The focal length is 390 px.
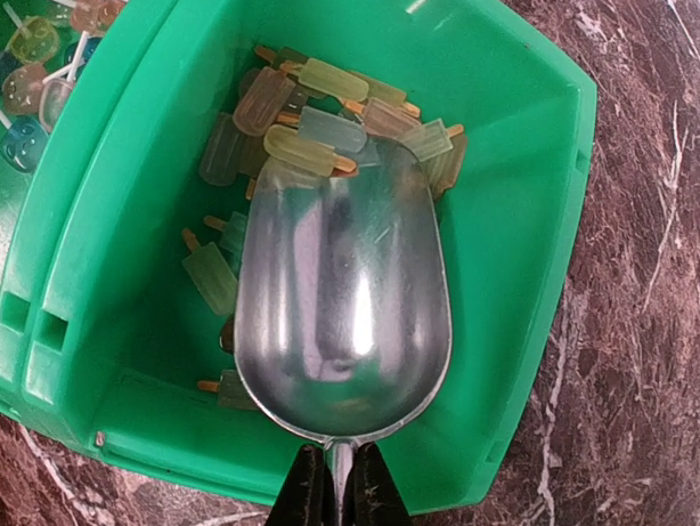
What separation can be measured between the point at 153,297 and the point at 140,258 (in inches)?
1.59

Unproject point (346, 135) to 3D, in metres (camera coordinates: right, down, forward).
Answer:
(-0.001, -0.046, 0.135)

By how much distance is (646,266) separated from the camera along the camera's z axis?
19.7 centimetres

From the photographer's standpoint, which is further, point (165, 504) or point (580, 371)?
point (580, 371)

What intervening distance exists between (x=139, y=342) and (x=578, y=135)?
17.2 cm

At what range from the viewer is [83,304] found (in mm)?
64

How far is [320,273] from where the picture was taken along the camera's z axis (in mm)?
110

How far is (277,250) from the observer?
0.111 metres

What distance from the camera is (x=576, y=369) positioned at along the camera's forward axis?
18.5cm

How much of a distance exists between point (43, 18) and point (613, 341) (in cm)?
32.9

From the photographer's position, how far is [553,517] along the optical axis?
0.181 metres

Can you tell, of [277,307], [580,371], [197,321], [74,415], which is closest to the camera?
[74,415]

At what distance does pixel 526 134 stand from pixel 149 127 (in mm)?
119

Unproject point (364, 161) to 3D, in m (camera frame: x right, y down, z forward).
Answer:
(0.005, -0.035, 0.130)

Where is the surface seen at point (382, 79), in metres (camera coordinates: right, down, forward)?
(0.013, -0.069, 0.136)

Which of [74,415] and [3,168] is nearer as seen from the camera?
[74,415]

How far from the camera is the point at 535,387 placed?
18.0 centimetres

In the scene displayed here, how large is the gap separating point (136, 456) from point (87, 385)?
3.1 cm

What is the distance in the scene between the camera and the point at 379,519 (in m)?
0.061

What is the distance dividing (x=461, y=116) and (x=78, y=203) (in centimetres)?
13.6

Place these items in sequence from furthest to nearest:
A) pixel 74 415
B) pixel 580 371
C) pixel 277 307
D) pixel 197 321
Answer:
pixel 580 371 > pixel 197 321 > pixel 277 307 > pixel 74 415

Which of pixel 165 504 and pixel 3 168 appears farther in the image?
pixel 165 504

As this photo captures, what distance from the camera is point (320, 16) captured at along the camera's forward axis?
11.3 cm
